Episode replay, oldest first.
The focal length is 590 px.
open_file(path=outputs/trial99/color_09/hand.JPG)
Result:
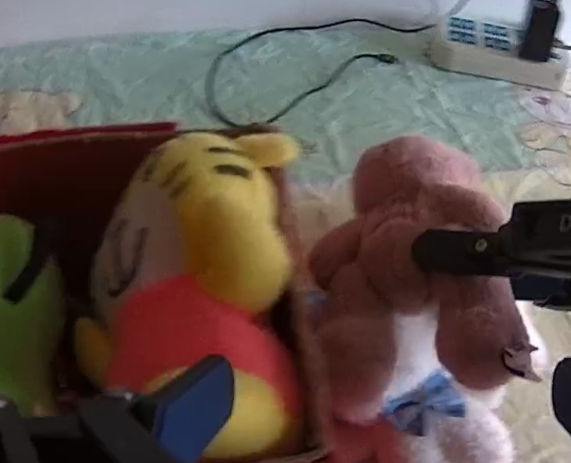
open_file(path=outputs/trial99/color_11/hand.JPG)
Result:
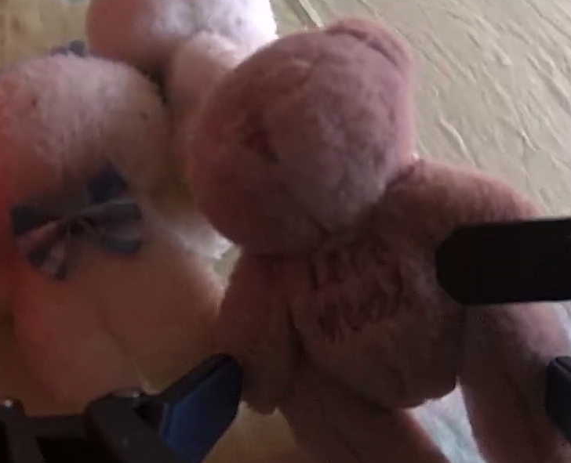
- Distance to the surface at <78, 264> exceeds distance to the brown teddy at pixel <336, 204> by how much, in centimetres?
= 3.5
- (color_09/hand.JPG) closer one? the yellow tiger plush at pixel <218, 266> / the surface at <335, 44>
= yellow tiger plush at pixel <218, 266>
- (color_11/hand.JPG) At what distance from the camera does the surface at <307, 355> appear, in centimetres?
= 13.2
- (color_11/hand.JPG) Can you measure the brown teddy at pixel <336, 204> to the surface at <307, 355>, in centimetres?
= 3.5
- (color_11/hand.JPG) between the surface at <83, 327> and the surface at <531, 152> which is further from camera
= surface at <531, 152>
